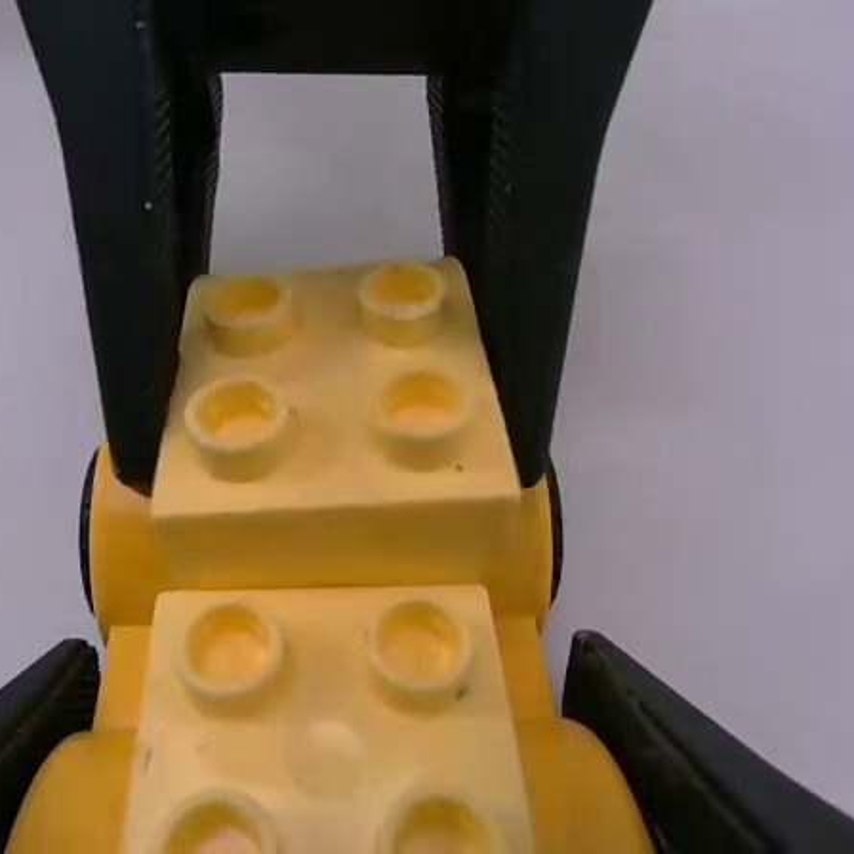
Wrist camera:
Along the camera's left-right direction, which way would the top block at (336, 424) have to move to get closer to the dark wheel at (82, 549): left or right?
left
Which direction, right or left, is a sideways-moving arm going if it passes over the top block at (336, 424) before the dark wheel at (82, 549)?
left
